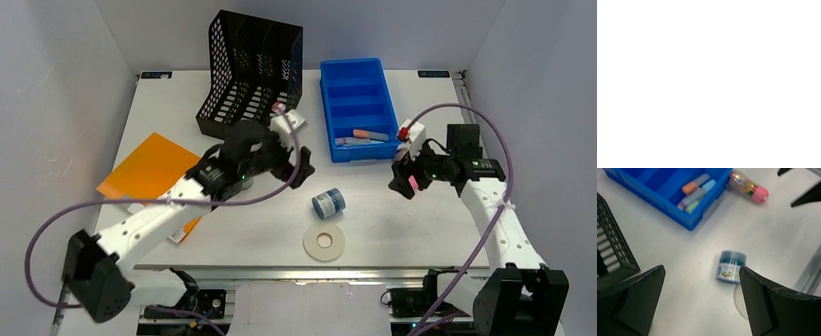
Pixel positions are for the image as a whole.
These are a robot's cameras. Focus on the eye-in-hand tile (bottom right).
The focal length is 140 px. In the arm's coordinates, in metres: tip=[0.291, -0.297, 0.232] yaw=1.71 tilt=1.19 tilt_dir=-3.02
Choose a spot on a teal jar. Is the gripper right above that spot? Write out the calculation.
Teal jar: at (732, 266)
Going straight down, the gripper lands at: (699, 284)
Gap right in the picture ≈ 0.070 m
Gap up in the picture ≈ 0.036 m
Picture right, in the arm's axes = (cos(yaw), sin(yaw)) = (cos(1.71), sin(1.71)) = (-0.139, 0.990)
Picture up, in the arm's axes = (-sin(yaw), cos(yaw)) = (-0.990, -0.139)
Move = gap right × picture right + gap up × picture up = 0.070 × (-0.139, 0.990) + 0.036 × (-0.990, -0.139) = (-0.045, 0.064) m
Target = tip + move = (0.291, -0.297) + (-0.045, 0.064) = (0.246, -0.233) m
Length of the move = √((-0.045)² + 0.064²) = 0.078 m
Lined up (within 0.02 m)? 0.078 ≥ 0.02, so no
